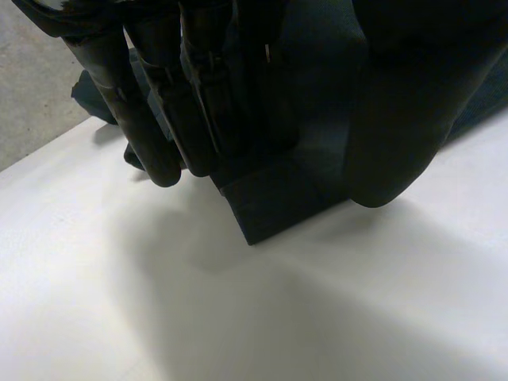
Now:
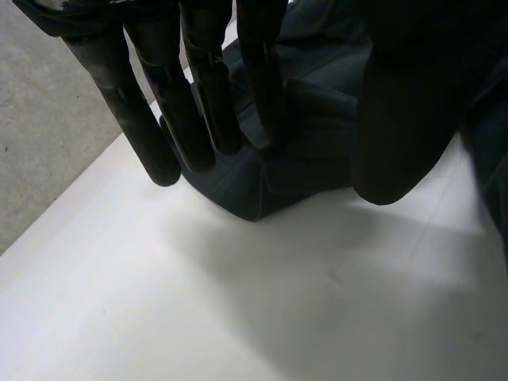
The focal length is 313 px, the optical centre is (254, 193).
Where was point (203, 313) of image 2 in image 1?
[154, 211]
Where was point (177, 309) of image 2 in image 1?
[131, 211]
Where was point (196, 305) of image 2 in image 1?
[149, 207]
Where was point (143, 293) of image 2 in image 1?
[102, 204]
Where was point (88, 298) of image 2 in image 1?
[47, 213]
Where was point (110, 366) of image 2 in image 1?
[59, 252]
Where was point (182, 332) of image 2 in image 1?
[131, 224]
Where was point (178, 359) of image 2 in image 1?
[124, 241]
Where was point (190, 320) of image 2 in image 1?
[140, 216]
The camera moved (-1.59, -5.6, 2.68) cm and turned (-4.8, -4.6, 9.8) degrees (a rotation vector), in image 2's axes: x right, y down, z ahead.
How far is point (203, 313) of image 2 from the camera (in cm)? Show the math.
Match in image 1: (154, 211)
Lens distortion: small
Without the rotation = (154, 211) rotated by (4.8, 4.6, -9.8) degrees = (183, 199)
Parallax in y = 199 - 313 = -114 px
Pixels from centre = 199 - 193 = 6 px
Depth = (focal length * move down - pixels from centre * move ahead) / parallax = (313 * (-5.6) - 6 * 2.68) / (-114) = (-1752.8 - 16.08) / (-114) = -1768.88 / (-114) = 15.5 cm
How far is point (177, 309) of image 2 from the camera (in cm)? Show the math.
Match in image 1: (131, 211)
Lens distortion: small
Without the rotation = (131, 211) rotated by (4.8, 4.6, -9.8) degrees = (162, 203)
Parallax in y = 203 - 309 = -106 px
Pixels from centre = 203 - 193 = 10 px
Depth = (focal length * move down - pixels from centre * move ahead) / parallax = (313 * (-5.6) - 10 * 2.68) / (-106) = (-1752.8 - 26.8) / (-106) = -1779.6 / (-106) = 16.8 cm
